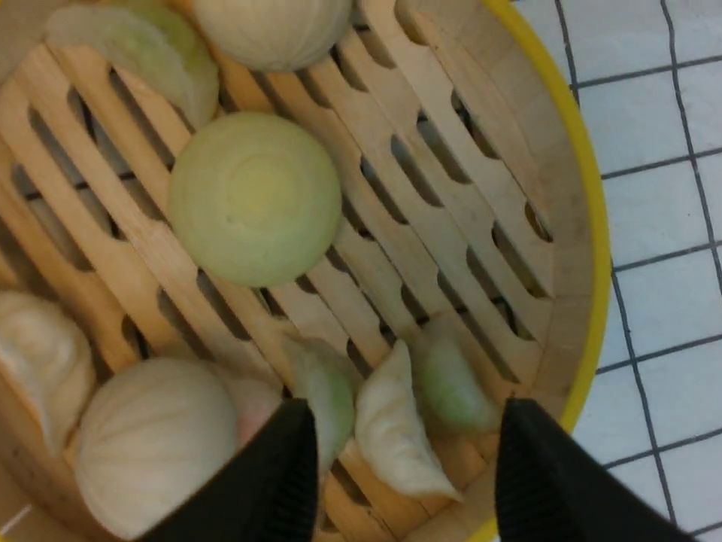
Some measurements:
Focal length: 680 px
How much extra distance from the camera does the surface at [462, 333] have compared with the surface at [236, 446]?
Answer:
About 3.7 centimeters
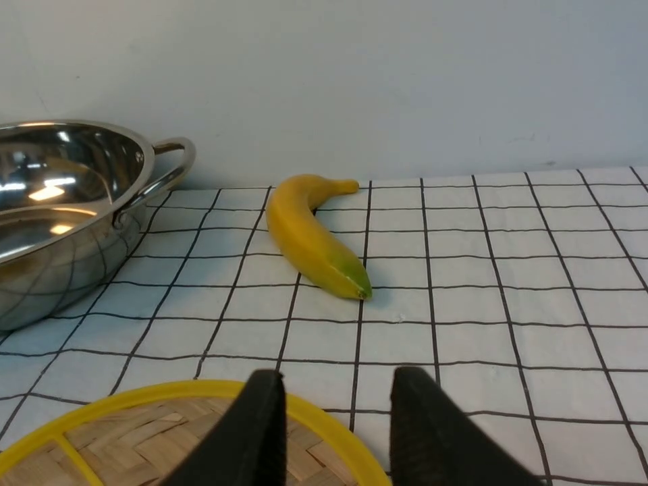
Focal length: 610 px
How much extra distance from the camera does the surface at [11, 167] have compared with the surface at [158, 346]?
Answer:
About 16.3 centimeters
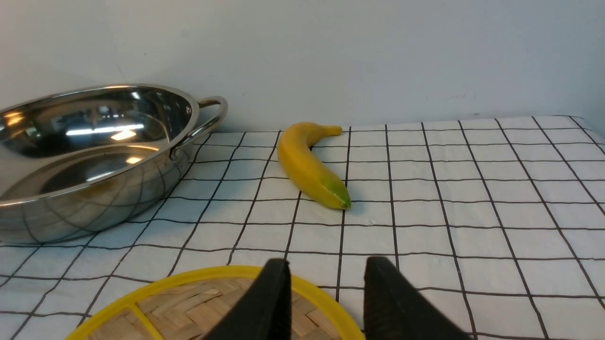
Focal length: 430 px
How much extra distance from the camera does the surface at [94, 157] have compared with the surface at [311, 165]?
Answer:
About 10.8 centimeters
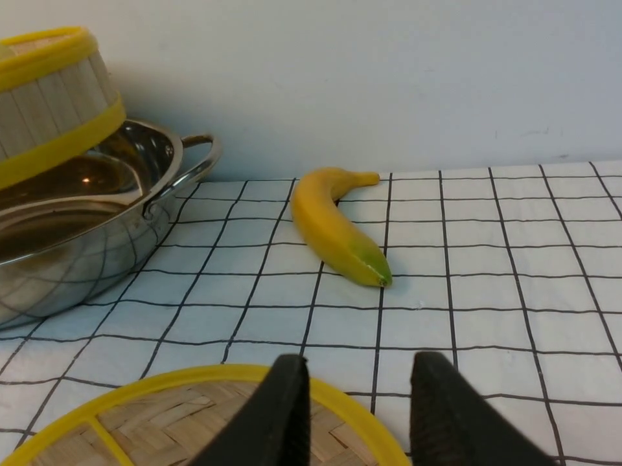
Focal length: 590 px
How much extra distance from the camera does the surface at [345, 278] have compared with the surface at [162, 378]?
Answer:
About 9.0 centimeters
